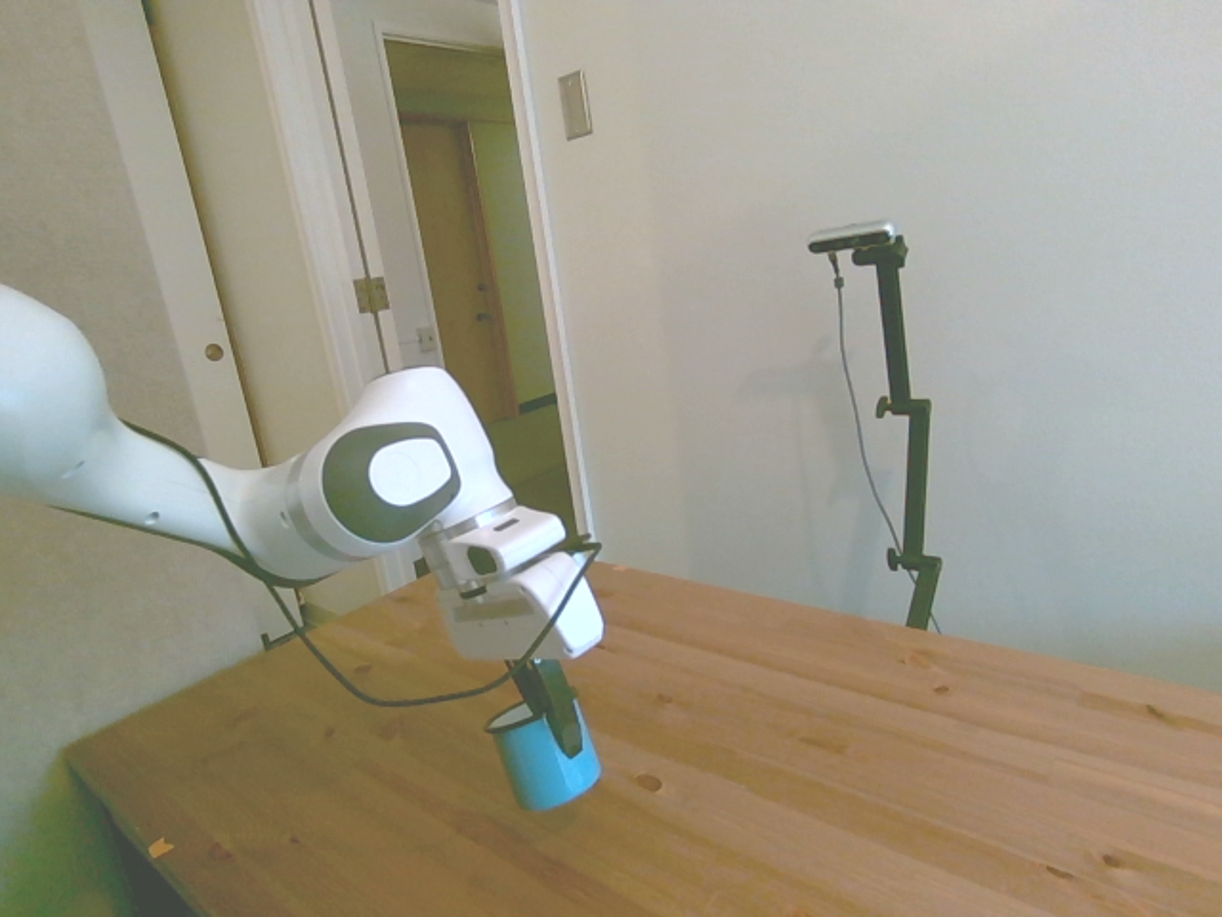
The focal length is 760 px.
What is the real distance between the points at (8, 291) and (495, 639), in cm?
40.8
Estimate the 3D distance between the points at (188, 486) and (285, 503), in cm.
7.1
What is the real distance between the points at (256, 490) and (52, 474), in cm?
16.9
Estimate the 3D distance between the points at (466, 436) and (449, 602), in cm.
17.0
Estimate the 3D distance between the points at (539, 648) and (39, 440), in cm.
35.2
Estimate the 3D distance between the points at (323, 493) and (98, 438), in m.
0.13
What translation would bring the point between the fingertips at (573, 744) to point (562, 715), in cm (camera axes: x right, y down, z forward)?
-0.9, -3.0, -1.5
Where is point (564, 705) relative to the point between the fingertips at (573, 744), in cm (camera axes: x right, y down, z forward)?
-0.7, -3.7, -1.4
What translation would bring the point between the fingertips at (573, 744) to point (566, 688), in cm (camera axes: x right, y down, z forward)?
-0.6, -5.1, -1.1
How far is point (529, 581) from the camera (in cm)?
55.8
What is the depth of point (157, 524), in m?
0.53
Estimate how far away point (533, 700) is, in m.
0.65
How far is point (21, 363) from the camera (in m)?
0.38
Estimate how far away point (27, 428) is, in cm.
38.6
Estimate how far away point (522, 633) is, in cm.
60.7
